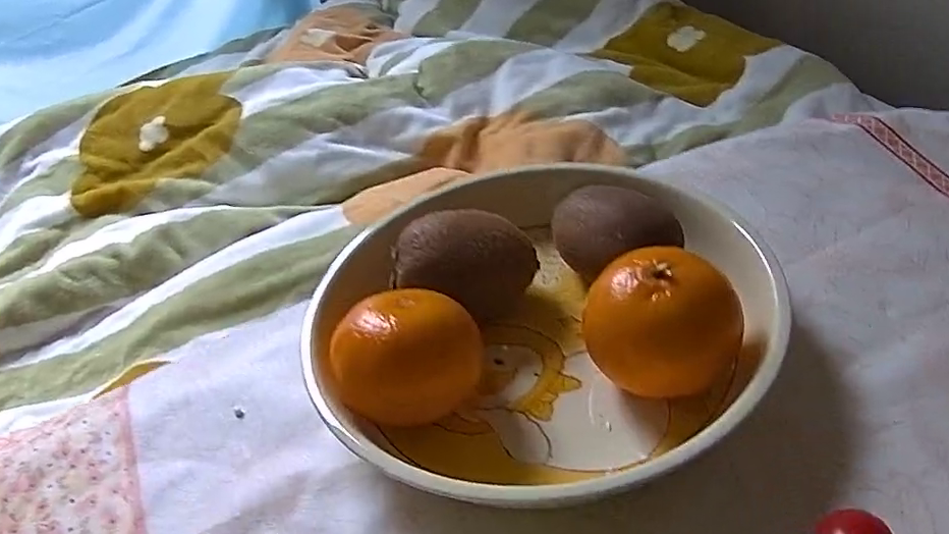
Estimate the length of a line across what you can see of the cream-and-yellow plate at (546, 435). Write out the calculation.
Actual span ≈ 19.5 cm
Edge pixels: (305, 382), (785, 289)
Span in pixels = √((785 − 305)² + (382 − 289)²) = 489 px
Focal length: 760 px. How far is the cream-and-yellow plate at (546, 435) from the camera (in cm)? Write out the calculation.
Depth = focal length × actual span ÷ span in pixels = 760 × 19.5 ÷ 489 = 30.3 cm
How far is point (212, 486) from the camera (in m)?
0.298
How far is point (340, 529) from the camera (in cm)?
28.0
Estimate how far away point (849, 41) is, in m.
1.009
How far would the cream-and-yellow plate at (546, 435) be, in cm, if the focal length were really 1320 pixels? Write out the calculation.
Depth = focal length × actual span ÷ span in pixels = 1320 × 19.5 ÷ 489 = 52.6 cm
